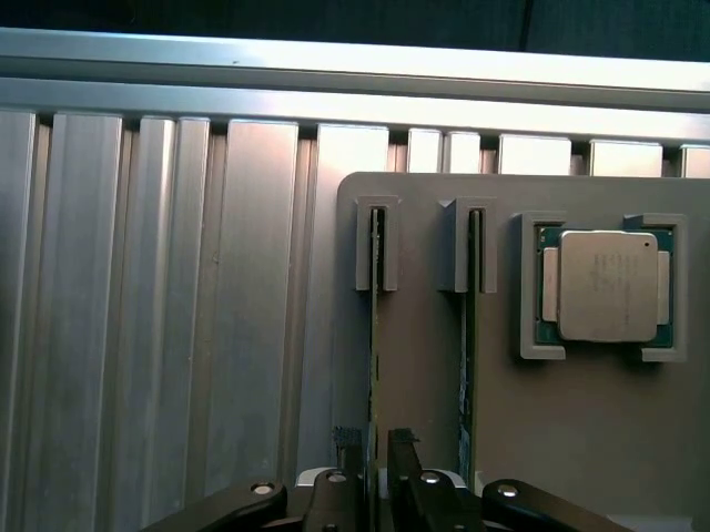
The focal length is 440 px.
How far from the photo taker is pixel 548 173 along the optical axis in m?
0.190

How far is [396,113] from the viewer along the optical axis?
0.193 meters

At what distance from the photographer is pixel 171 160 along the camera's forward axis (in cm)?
19.4

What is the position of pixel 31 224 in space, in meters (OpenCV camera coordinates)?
(-0.145, -0.021, 0.194)

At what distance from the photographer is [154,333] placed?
0.630 feet

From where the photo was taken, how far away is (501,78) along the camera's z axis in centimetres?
19.3

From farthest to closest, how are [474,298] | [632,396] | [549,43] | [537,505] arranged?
[549,43] > [632,396] > [474,298] > [537,505]

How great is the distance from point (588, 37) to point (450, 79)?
112.9 centimetres

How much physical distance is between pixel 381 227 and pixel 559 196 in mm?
80

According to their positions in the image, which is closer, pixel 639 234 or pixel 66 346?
pixel 639 234

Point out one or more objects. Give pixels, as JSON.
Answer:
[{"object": "ram", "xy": [376, 334]}]

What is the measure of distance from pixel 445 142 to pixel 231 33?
106.5 centimetres

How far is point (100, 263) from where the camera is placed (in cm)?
19.3

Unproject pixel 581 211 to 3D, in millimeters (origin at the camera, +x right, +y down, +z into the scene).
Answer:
(96, -25, 182)

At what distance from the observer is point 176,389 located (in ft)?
0.627

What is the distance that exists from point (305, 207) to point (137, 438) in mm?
126

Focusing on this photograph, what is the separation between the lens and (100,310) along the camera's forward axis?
192 millimetres
